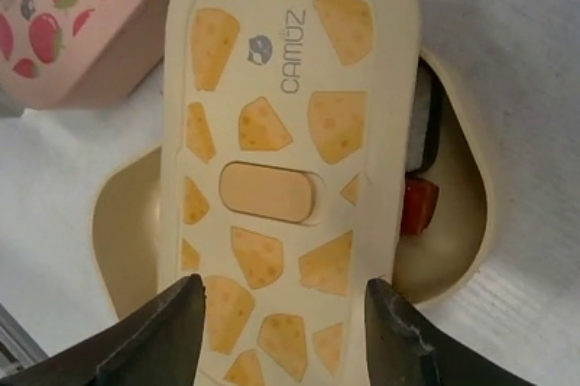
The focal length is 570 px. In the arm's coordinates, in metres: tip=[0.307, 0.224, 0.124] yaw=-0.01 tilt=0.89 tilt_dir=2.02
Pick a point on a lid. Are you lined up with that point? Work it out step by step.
Lid: pixel (292, 31)
Spot straight below the gripper: (363, 259)
Error right in the image ≈ -0.027 m
Error up in the image ≈ 0.078 m
Image right, in the arm's axes = (cos(yaw), sin(yaw)) = (cos(-0.01), sin(-0.01)) = (1.000, -0.010)
Image up, in the arm's axes = (-sin(yaw), cos(yaw)) = (0.010, 1.000)
Move = error right × image right + error up × image up = -0.027 × (1.000, -0.010) + 0.078 × (0.010, 1.000) = (-0.026, 0.078) m
Goal = tip + move = (0.307, 0.224) + (-0.026, 0.078) = (0.281, 0.302) m
Distance to move = √((-0.026)² + 0.078²) = 0.082 m
Lined up (within 0.02 m)? 0.082 ≥ 0.02, so no
